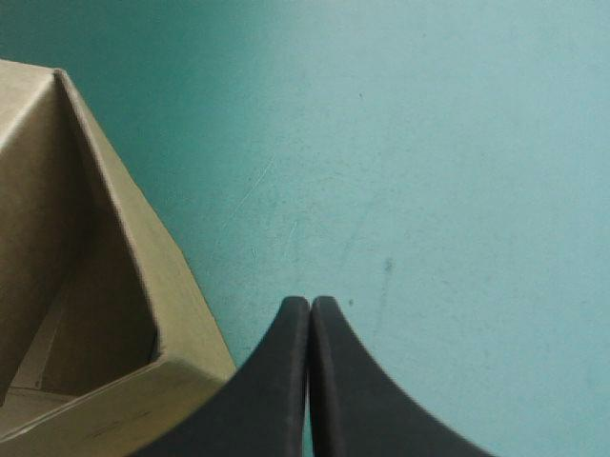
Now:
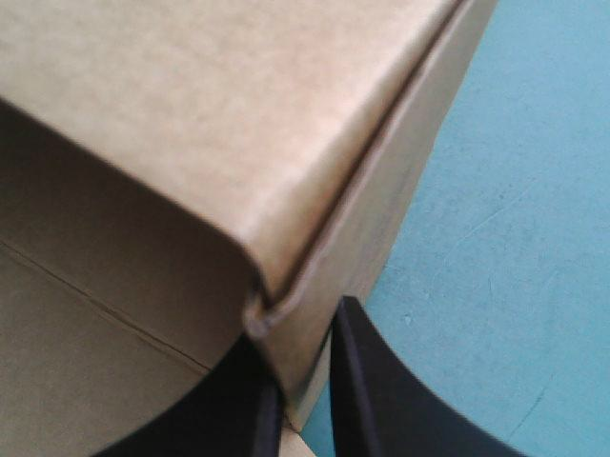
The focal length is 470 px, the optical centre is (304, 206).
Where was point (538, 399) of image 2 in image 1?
hidden
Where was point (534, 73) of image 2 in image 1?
[258, 71]
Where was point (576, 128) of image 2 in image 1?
[295, 107]
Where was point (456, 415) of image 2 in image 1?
on the gripper
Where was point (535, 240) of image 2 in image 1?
[278, 204]
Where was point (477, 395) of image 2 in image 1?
[255, 329]
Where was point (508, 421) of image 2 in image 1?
hidden
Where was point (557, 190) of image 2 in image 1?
[288, 161]
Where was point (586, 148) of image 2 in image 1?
[304, 121]
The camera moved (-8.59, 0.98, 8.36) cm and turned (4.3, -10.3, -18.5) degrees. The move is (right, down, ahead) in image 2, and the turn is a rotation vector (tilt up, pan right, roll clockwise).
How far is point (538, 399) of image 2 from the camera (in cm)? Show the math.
In image 1: hidden, so can't triangulate
Estimated depth: about 22.1 cm
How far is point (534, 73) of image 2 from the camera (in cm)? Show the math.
In image 1: (258, 71)
Lens distortion: small
With the camera's turn undone = (258, 71) rotated by (-4.3, 10.3, 18.5) degrees = (380, 113)
Disparity in x = 380 - 534 = -154 px
Pixels from centre = 380 - 304 = 76 px
Depth = (focal length * move right - pixels from centre * move ahead) / disparity = (470 * (-8.59) - 76 * 8.36) / (-154) = (-4037.3 - 635.36) / (-154) = -4672.66 / (-154) = 30.3 cm
